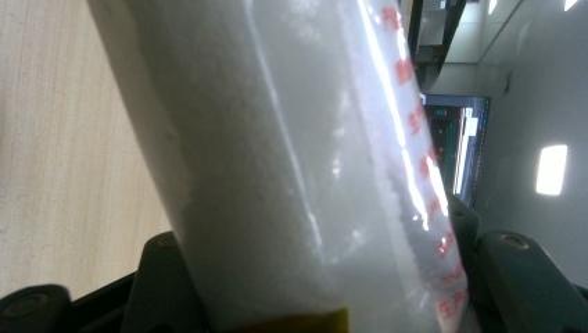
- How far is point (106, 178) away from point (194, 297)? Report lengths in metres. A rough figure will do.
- 0.17 metres.
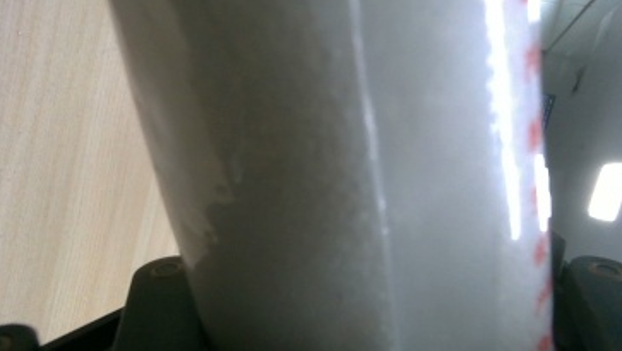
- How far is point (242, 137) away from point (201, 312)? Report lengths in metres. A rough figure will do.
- 0.03 metres.
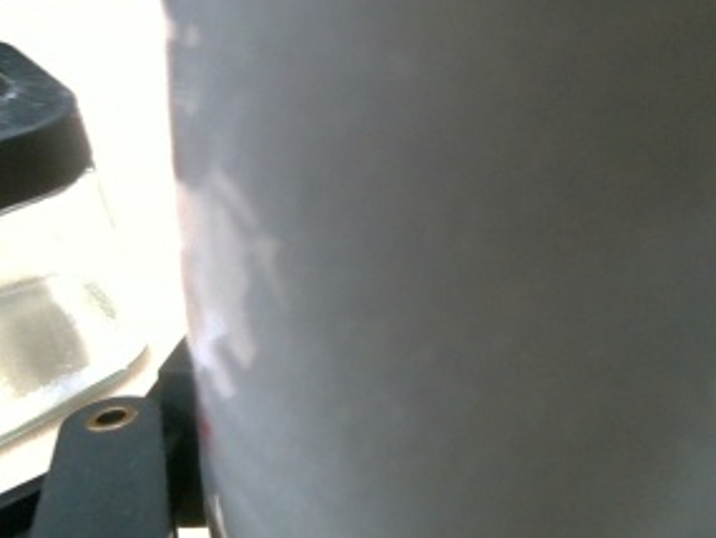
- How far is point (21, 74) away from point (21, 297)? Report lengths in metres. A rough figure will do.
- 0.09 metres.
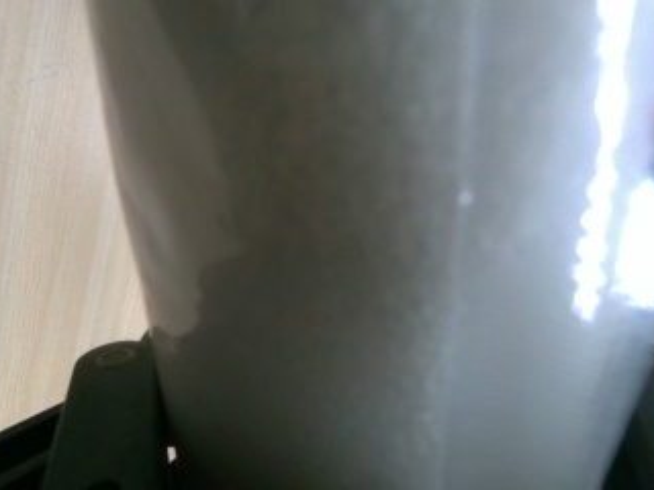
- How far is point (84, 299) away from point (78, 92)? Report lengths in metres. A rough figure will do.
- 0.11 metres.
